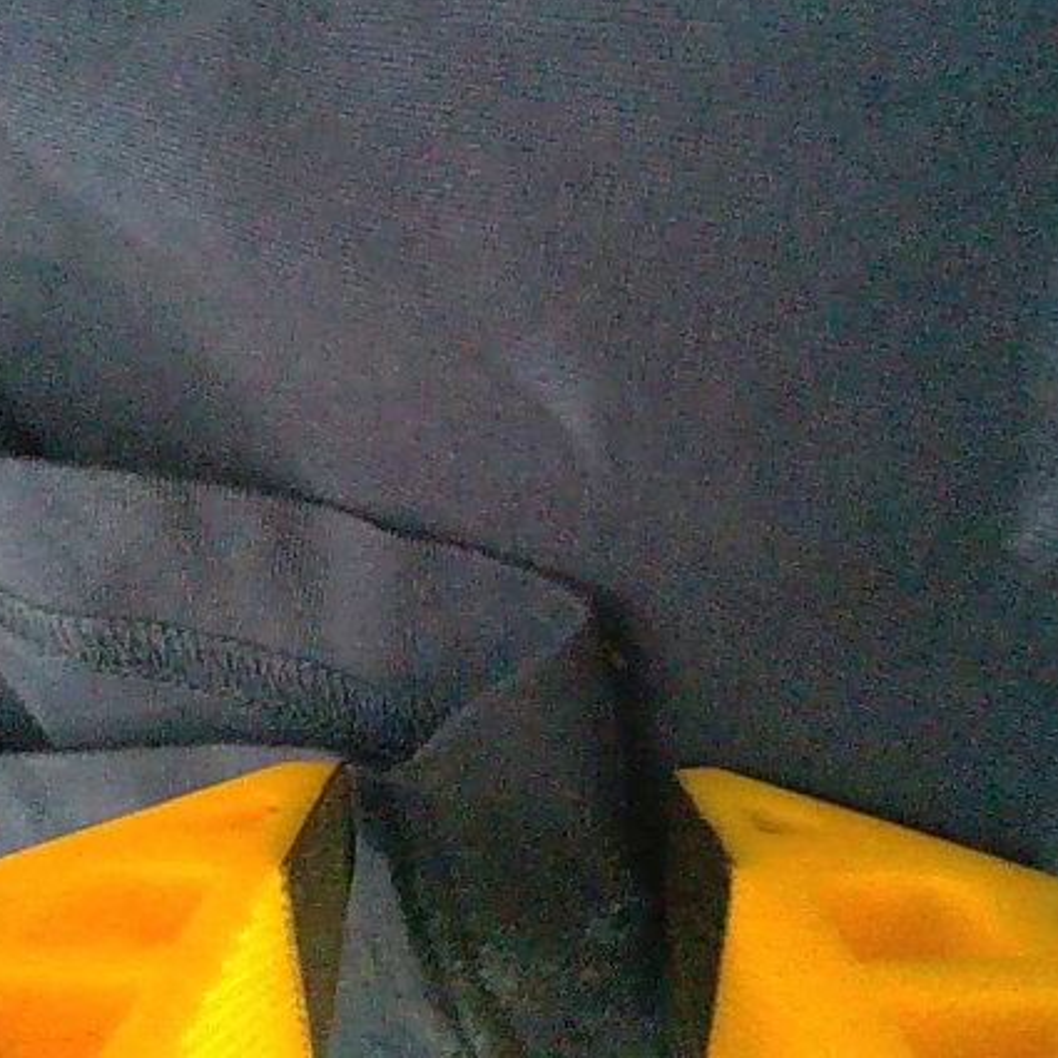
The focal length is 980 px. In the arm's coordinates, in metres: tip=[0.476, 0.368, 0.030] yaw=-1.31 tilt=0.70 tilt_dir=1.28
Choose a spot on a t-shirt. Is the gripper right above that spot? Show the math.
T-shirt: at (531, 337)
Going straight down, the gripper lands at: (509, 810)
Gap right in the image ~ 0.000 m
Gap up in the image ~ 0.044 m
Image right, in the arm's axes = (cos(yaw), sin(yaw)) = (cos(-1.31), sin(-1.31)) = (0.258, -0.966)
Image up, in the arm's axes = (-sin(yaw), cos(yaw)) = (0.966, 0.258)
Move = gap right * image right + gap up * image up = 0.000 * (0.258, -0.966) + 0.044 * (0.966, 0.258) = (0.043, 0.011) m
Target = tip + move = (0.476, 0.368) + (0.043, 0.011) = (0.519, 0.379) m
Distance to move = sqrt(0.043**2 + 0.011**2) = 0.044 m
Lined up (within 0.02 m)? 0.044 >= 0.02, so no
